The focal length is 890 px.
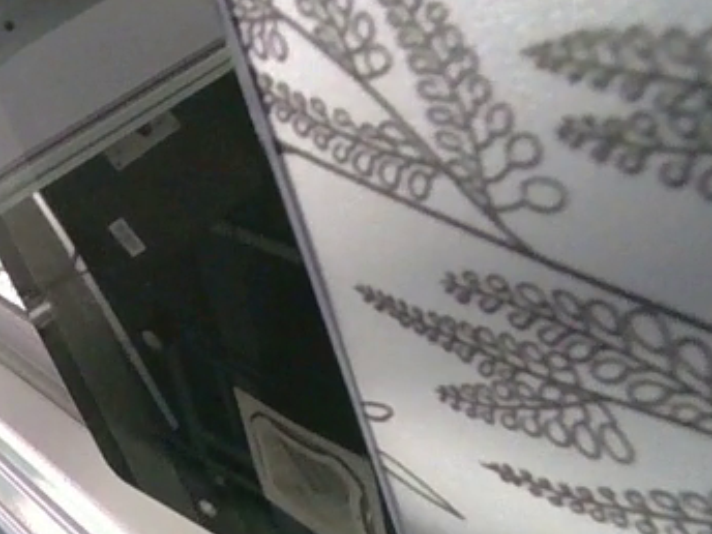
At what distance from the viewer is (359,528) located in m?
0.077

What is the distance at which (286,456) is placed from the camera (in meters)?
0.078

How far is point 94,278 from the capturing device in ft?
0.281

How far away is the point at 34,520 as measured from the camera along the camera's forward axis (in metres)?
0.168

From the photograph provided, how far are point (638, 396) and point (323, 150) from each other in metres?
0.022

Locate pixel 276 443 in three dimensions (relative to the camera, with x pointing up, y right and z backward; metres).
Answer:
(-0.016, -0.007, -0.078)

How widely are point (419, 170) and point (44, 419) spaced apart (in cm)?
11.5

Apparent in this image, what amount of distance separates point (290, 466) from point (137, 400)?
0.025m

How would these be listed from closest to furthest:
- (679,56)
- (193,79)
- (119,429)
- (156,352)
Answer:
(679,56), (193,79), (156,352), (119,429)

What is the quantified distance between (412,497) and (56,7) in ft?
0.150

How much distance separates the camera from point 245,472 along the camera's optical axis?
0.283ft

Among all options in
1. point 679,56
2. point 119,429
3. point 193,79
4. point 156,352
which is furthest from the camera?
point 119,429

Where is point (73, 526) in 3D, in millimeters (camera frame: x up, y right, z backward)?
(-45, -49, -146)

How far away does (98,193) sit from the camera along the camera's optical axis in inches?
2.95

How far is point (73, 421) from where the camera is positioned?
143mm

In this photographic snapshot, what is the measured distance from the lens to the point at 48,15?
6.5cm

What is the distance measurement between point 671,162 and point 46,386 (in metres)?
0.129

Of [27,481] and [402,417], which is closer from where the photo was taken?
[402,417]

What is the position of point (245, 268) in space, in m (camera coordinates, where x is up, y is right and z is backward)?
(0.000, -0.008, -0.066)

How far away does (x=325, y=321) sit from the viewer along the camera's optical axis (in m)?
0.063

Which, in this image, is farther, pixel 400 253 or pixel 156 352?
pixel 156 352

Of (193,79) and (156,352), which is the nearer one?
(193,79)

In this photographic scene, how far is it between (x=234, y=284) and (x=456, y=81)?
0.095 feet
